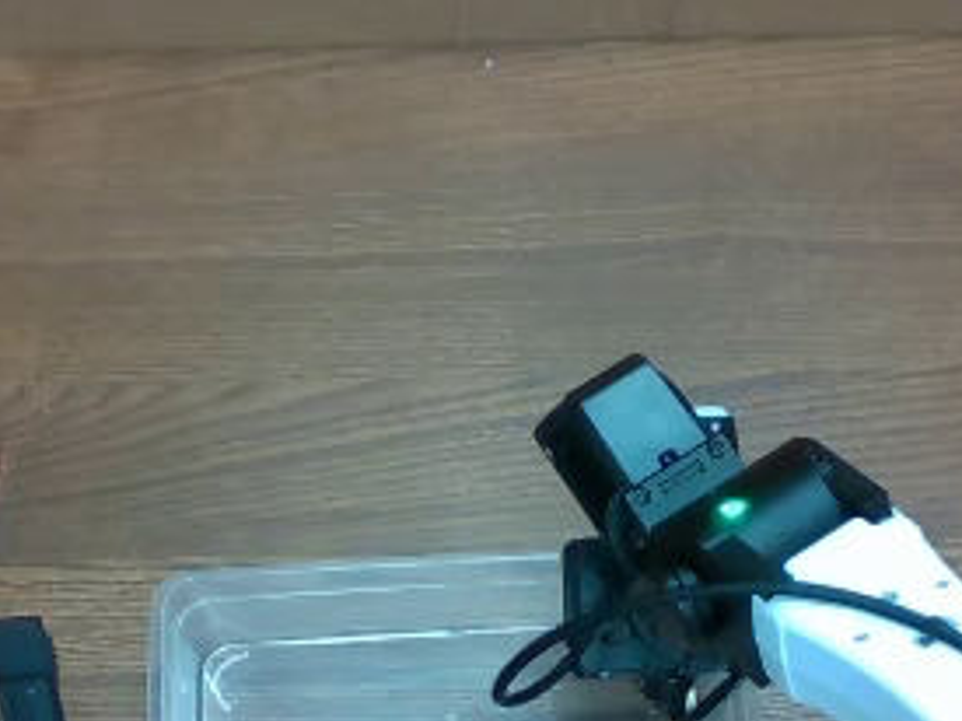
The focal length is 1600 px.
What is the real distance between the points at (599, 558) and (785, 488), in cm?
18.6
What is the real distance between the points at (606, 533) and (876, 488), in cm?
13.4
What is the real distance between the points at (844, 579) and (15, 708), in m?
0.303
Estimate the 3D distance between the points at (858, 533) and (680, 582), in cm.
6.6
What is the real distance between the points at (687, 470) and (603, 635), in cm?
13.7
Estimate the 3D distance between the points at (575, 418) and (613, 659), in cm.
14.3
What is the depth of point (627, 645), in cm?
76.1
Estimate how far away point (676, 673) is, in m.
0.766
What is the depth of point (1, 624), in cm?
59.0
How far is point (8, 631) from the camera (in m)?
0.591
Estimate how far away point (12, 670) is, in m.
0.594
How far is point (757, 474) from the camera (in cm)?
60.0
